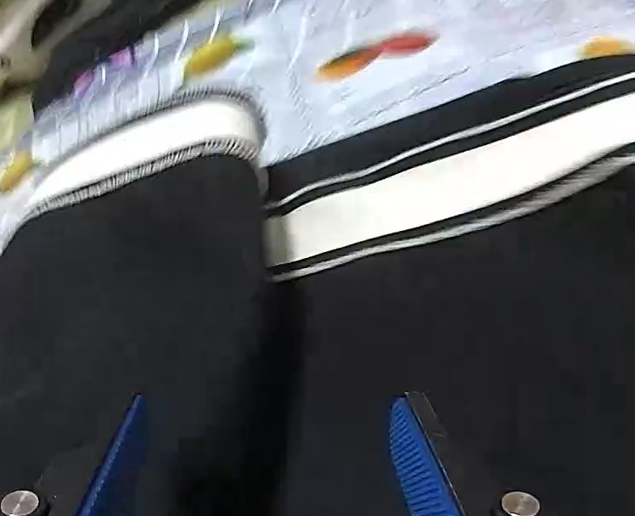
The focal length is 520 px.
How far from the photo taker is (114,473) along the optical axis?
0.264 feet

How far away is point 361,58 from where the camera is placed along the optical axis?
33.4cm

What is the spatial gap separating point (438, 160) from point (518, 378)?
10.4 cm

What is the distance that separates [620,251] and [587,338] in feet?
0.130

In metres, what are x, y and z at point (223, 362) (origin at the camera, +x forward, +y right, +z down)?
(0.149, -0.027, 0.031)

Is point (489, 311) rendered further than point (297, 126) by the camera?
No

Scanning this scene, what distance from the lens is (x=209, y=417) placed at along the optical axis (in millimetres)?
135

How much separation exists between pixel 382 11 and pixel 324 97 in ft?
0.371

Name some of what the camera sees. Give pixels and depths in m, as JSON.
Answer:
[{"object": "pants", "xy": [556, 335], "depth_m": 0.140}]

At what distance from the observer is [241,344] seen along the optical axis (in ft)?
0.501

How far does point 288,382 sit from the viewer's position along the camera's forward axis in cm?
15.6

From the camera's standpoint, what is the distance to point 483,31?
305mm

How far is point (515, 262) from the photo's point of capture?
0.170m

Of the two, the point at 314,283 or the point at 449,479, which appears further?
the point at 314,283

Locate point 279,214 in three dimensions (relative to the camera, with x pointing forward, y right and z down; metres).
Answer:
(0.236, -0.017, -0.020)

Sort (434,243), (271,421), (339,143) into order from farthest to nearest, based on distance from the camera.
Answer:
(339,143)
(434,243)
(271,421)

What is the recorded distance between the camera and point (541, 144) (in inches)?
7.41

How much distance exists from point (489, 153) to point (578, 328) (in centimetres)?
8.8
